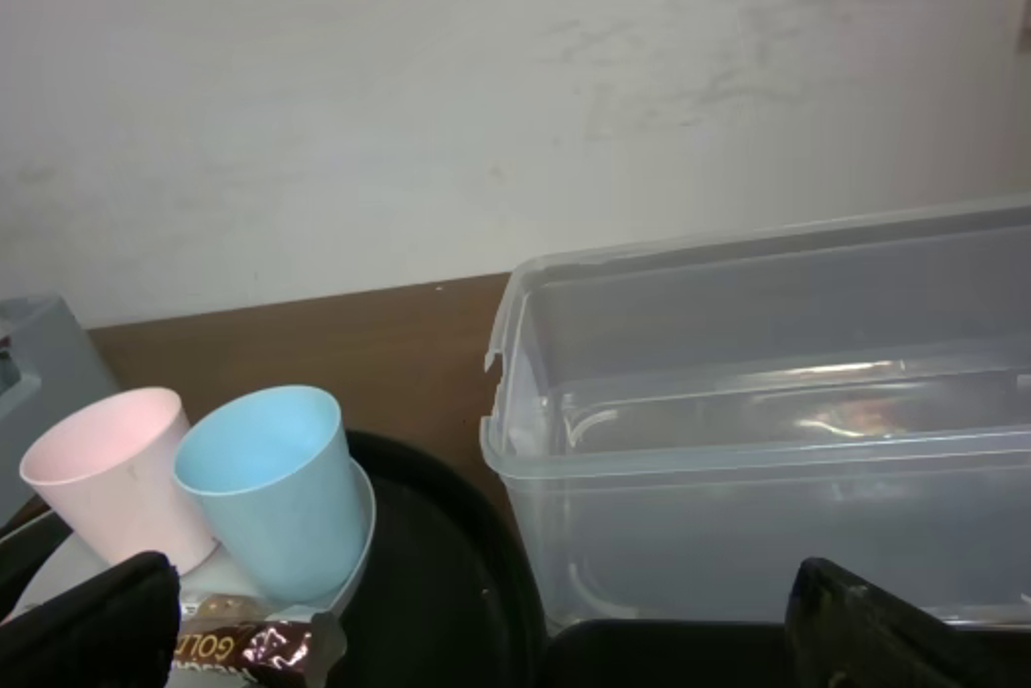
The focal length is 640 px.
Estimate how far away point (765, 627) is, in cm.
24.0
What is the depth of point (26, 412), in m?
0.455
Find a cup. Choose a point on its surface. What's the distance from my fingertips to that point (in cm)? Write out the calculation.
Where the fingertips would meet: at (478, 588), depth ≈ 9.5 cm
Cup: at (298, 489), depth ≈ 25.5 cm
Forward = object depth − fingertip depth = 25.5 − 9.5 = 16.0 cm
Right of the fingertips ≈ -7.2 cm
Down from the fingertips ≈ 2.0 cm
Straight-line distance = √(forward² + right² + down²) = √(16.0² + (-7.2)² + 2.0²) = 17.7 cm
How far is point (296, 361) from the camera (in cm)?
54.3
